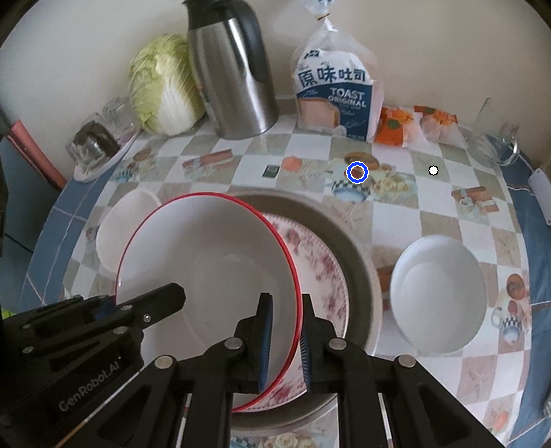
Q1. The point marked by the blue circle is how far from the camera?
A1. 0.30 meters

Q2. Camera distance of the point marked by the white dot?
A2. 0.29 meters

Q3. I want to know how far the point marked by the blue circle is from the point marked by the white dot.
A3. 0.13 meters

